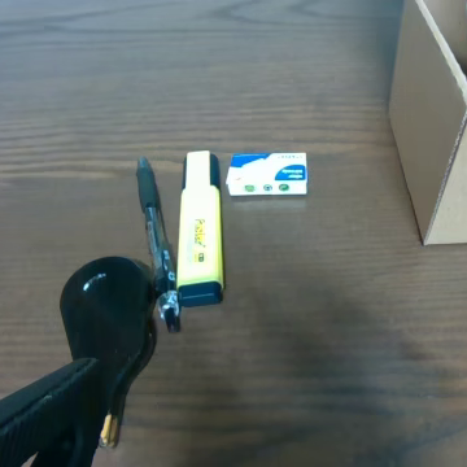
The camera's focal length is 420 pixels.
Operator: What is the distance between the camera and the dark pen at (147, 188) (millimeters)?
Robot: 282 millimeters
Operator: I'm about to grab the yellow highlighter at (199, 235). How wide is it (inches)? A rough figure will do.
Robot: 1 inch
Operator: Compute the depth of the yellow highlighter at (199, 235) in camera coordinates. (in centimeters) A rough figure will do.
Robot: 25 centimeters
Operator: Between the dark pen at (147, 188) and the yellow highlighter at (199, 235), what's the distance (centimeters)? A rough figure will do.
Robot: 6 centimeters
